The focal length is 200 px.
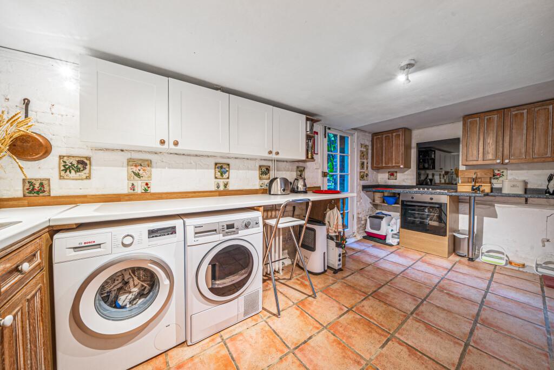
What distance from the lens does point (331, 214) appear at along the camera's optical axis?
262cm

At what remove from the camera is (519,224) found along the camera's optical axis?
2871 millimetres

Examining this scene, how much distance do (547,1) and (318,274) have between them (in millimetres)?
2742

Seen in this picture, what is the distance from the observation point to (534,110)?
2504 mm

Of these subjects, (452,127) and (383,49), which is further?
(452,127)

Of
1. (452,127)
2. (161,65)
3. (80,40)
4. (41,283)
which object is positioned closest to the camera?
(41,283)

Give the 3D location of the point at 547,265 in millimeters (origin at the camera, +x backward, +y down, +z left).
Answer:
(-2562, 1046, -3514)

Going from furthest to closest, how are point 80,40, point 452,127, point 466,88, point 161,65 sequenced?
point 452,127
point 466,88
point 161,65
point 80,40

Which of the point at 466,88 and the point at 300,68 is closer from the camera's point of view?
the point at 300,68

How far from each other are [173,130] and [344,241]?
2453mm

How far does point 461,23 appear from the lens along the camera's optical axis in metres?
1.23

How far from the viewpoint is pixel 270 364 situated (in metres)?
1.32

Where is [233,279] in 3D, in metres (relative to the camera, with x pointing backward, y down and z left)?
(-1.68, 0.81, 0.37)

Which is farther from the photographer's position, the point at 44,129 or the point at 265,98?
the point at 265,98

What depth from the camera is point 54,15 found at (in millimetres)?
1154

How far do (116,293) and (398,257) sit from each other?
138 inches

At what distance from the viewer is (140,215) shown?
51.3 inches

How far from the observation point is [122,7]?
111 centimetres

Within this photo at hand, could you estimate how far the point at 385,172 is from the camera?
14.5ft

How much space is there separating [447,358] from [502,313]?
990 millimetres

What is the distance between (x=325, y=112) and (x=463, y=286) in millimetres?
2696

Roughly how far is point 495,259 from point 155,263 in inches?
174

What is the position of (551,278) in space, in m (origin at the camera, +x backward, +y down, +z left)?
(-2.42, 1.14, -3.37)
